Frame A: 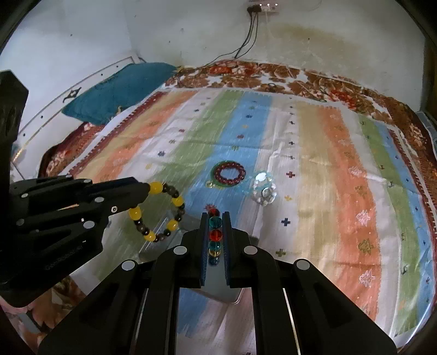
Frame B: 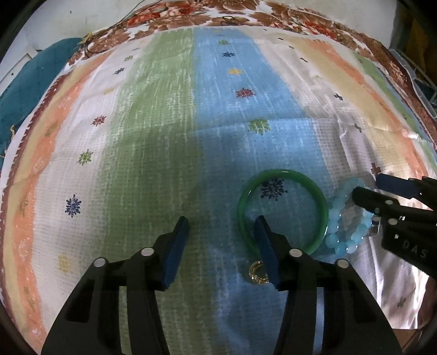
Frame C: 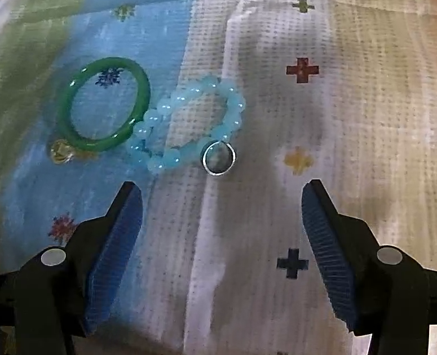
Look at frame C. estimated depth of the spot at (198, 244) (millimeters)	191
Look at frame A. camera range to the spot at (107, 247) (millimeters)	252
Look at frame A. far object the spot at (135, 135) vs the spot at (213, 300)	spot at (135, 135)
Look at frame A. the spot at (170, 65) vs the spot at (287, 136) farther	spot at (170, 65)
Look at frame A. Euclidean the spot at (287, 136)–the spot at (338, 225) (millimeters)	275
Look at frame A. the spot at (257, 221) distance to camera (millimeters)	285
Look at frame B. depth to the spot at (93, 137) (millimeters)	151
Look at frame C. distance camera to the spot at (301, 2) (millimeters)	221
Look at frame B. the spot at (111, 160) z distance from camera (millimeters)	138
